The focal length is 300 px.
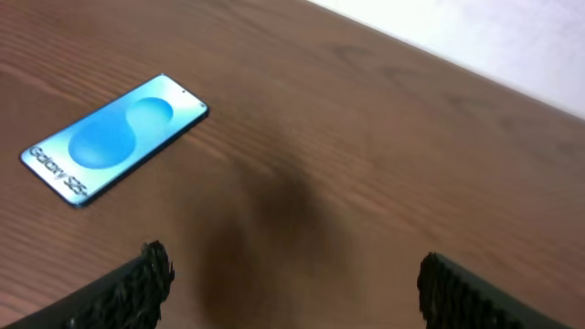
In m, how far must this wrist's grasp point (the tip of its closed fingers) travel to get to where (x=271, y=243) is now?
0.188

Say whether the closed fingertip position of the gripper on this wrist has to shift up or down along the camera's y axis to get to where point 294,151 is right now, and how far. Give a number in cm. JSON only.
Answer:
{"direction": "up", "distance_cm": 4.9}

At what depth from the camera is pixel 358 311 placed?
26.6 cm

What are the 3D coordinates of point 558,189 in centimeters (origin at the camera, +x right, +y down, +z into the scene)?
(37.2, 3.5, 41.4)

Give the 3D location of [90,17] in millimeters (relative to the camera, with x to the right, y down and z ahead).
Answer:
(-255, -183, 364)

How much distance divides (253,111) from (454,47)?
1.217 feet

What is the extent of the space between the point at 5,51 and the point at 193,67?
0.189 meters

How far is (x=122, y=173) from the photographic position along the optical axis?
270mm

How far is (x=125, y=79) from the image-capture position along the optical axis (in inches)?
13.02

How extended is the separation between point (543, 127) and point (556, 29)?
0.148 m

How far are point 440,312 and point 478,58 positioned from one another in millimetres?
538

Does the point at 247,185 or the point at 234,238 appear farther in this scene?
the point at 247,185

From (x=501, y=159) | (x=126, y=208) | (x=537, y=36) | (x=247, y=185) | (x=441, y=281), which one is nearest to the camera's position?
(x=441, y=281)

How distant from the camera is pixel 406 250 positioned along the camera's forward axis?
30.7 cm

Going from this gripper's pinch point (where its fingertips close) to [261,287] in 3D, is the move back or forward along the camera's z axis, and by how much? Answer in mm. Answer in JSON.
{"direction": "forward", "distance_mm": 161}

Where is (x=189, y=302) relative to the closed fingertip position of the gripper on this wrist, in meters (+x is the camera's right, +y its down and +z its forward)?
(-0.084, 0.077, 0.142)

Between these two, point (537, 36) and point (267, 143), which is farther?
point (537, 36)

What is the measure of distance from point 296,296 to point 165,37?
0.347 metres

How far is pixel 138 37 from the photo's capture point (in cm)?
36.7

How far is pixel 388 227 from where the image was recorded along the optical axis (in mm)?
316

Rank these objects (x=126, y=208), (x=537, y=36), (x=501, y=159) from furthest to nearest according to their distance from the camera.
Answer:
(x=537, y=36) > (x=501, y=159) > (x=126, y=208)

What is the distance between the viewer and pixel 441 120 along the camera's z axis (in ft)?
1.403

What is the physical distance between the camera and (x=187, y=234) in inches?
10.38

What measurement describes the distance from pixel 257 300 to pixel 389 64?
0.392 m

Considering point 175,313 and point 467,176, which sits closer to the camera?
point 175,313

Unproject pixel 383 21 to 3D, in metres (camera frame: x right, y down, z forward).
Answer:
(0.147, -0.239, 0.492)

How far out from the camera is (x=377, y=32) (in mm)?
502
